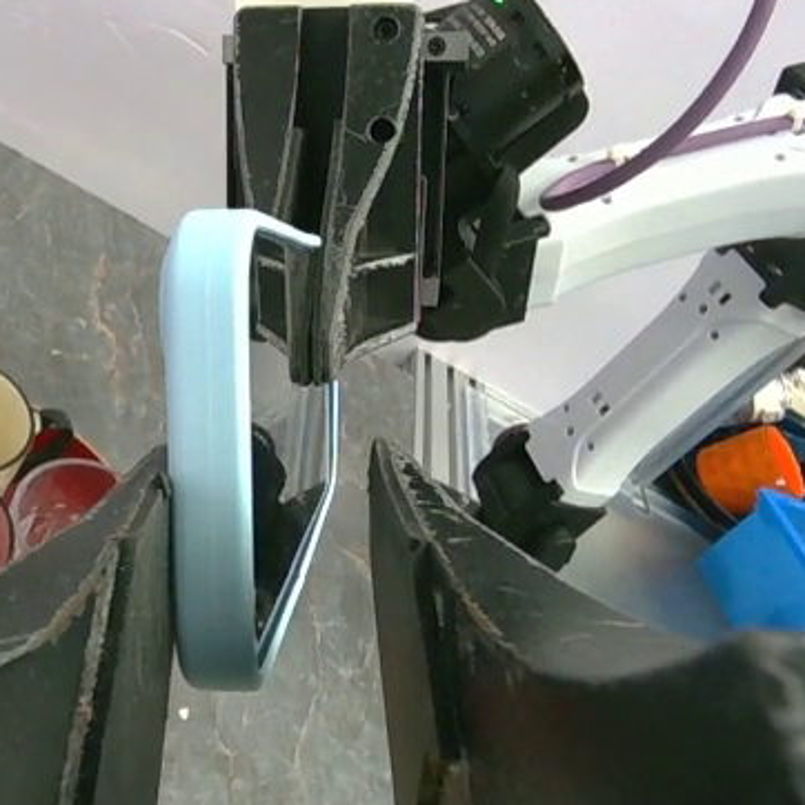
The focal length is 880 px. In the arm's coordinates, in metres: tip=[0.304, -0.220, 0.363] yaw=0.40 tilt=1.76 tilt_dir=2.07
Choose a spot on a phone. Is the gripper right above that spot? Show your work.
Phone: pixel (234, 292)
Where the gripper would land: below the picture
Gap right in the picture ~ -0.021 m
Gap up in the picture ~ -0.004 m
Picture right, in the arm's axes = (cos(yaw), sin(yaw)) = (cos(0.40), sin(0.40)) = (0.921, 0.389)
Picture up, in the arm's axes = (-sin(yaw), cos(yaw)) = (-0.389, 0.921)
Move = gap right * picture right + gap up * picture up = -0.021 * (0.921, 0.389) + (-0.004) * (-0.389, 0.921) = (-0.018, -0.012) m
Goal = tip + move = (0.304, -0.220) + (-0.018, -0.012) = (0.286, -0.232) m
Length of the move = sqrt((-0.018)**2 + (-0.012)**2) = 0.022 m
Lined up (within 0.02 m)? 0.022 >= 0.02, so no
